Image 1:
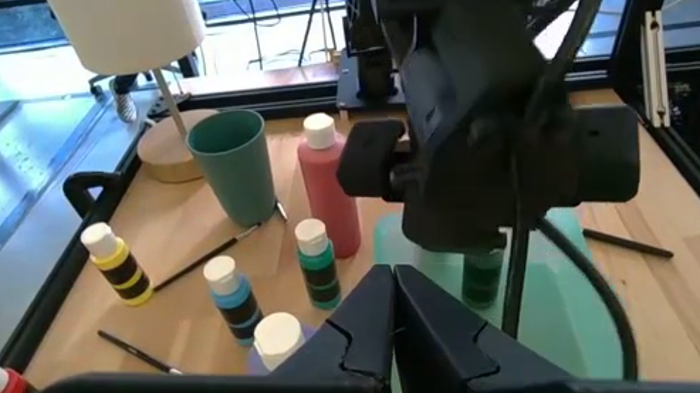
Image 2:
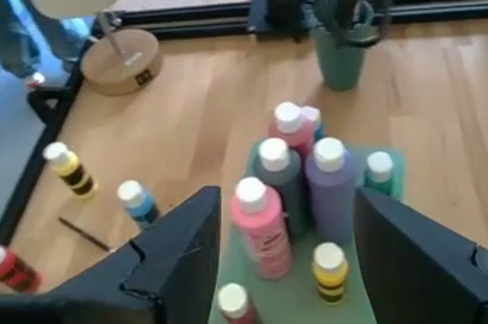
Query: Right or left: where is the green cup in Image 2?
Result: right
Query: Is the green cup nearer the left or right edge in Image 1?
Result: left
